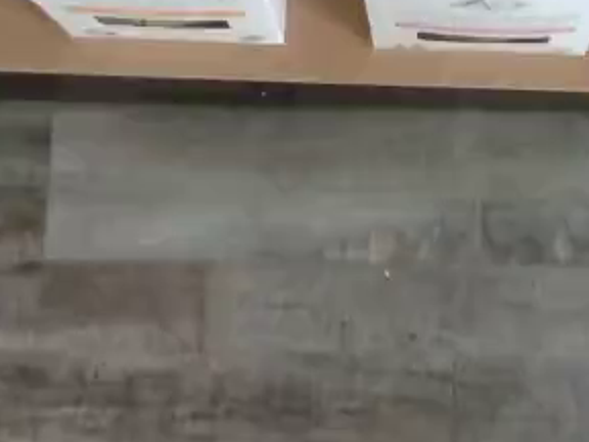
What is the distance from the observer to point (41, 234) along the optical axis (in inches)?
30.13

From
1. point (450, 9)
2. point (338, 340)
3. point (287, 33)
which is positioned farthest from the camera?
point (338, 340)

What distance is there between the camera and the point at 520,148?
74.2 cm

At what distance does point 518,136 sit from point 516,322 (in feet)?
0.372

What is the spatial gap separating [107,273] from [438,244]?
0.655 ft

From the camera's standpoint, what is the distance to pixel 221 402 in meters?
0.741

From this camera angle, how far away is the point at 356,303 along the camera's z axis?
2.428ft

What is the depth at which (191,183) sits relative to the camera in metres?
0.760

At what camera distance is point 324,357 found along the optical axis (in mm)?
738

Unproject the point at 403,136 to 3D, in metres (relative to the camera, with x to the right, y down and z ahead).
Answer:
(0.067, -0.052, 0.751)

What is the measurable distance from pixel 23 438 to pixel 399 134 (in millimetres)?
284

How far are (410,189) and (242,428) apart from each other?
0.172 metres

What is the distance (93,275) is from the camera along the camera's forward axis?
29.89 inches

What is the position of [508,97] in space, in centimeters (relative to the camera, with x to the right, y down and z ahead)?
(13.0, -7.6, 74.3)

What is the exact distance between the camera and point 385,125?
75.3 cm

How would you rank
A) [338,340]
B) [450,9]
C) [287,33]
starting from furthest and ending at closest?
[338,340] > [287,33] > [450,9]

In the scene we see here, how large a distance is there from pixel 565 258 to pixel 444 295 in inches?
2.99

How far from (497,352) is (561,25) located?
8.41 inches

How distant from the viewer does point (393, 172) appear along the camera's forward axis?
29.45 inches

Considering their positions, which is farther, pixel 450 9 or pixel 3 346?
pixel 3 346

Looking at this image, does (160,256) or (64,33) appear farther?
(160,256)

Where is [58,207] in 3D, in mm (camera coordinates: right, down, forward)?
(-142, -9, 767)

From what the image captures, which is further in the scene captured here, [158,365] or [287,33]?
[158,365]
